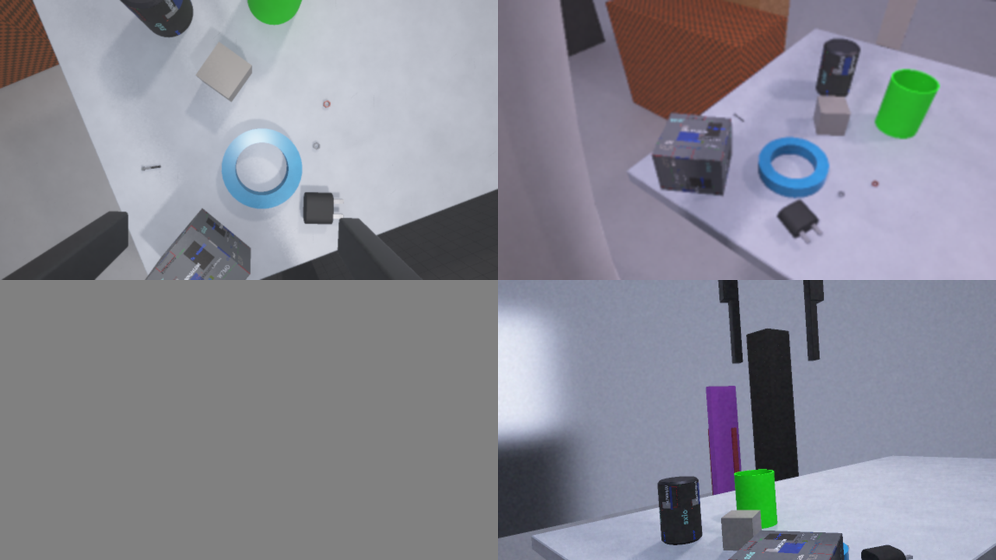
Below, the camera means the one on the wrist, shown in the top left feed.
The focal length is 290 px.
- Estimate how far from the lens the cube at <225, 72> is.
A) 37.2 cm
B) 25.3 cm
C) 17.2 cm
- A) 37.2 cm
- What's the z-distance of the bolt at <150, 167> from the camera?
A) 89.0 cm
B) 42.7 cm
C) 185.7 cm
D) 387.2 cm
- B) 42.7 cm
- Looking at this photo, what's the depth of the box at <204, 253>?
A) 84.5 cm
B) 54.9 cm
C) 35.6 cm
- C) 35.6 cm
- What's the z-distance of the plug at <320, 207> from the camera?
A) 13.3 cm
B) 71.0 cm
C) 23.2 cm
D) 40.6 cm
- D) 40.6 cm
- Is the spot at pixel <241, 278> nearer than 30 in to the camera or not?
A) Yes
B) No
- A) Yes
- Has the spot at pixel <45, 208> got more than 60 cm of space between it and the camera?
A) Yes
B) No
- A) Yes
